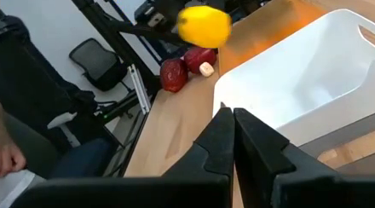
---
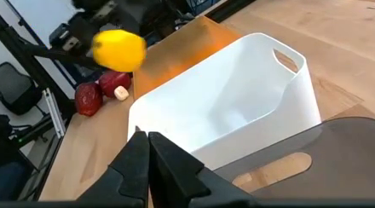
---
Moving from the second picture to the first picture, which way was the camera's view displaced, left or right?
left
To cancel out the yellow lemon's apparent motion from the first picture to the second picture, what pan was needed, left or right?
left
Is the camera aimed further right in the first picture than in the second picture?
no
